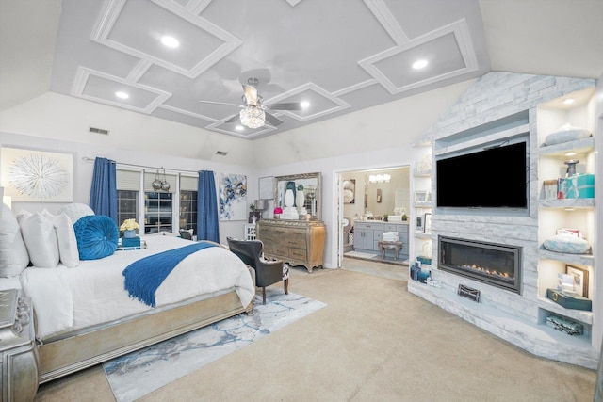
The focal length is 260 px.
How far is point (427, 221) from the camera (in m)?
4.148
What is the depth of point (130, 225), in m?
3.307
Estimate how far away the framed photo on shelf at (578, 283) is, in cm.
245.1
